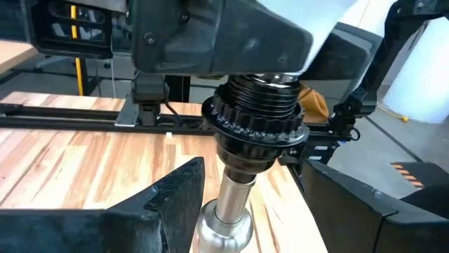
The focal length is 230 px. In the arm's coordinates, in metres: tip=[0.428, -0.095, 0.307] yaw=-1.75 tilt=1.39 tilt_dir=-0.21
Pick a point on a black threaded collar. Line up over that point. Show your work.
Black threaded collar: at (257, 112)
Going straight down, the gripper lands at: (247, 168)
Offset right in the picture ≈ -0.001 m
Offset up in the picture ≈ 0.004 m
Picture right, in the arm's axes = (cos(yaw), sin(yaw)) = (cos(-1.75), sin(-1.75)) = (-0.178, -0.984)
Picture up, in the arm's axes = (-sin(yaw), cos(yaw)) = (0.984, -0.178)
Move = offset right · picture right + offset up · picture up = -0.001 · (-0.178, -0.984) + 0.004 · (0.984, -0.178) = (0.004, 0.000) m
New position = tip + move = (0.428, -0.095) + (0.004, 0.000) = (0.432, -0.095) m
Length of the move = √(0.004² + 0.000²) = 0.004 m
Lined up before the move (within 0.02 m)? 0.004 < 0.02, so yes
